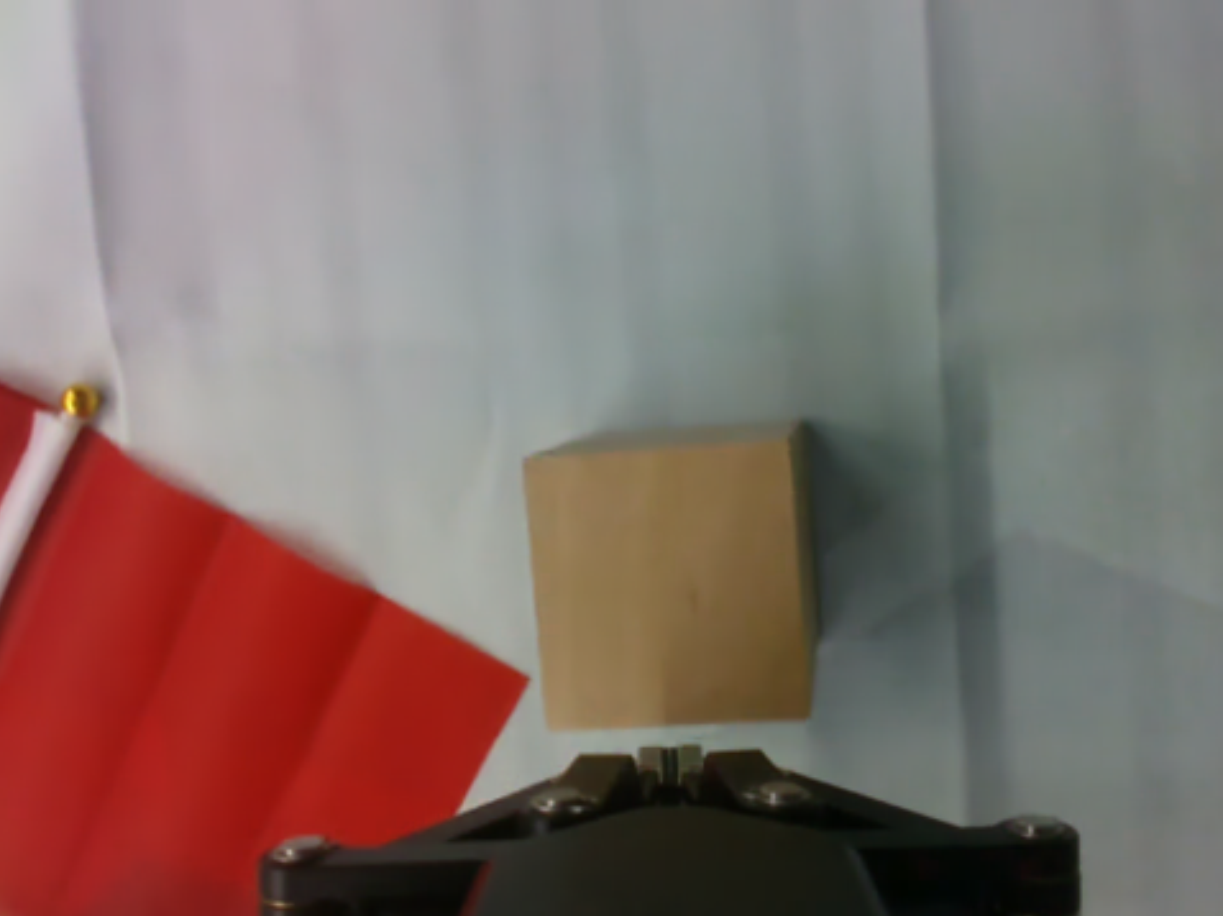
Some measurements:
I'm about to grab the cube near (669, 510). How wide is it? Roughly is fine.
about 60 mm
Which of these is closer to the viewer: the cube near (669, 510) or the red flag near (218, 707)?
the cube
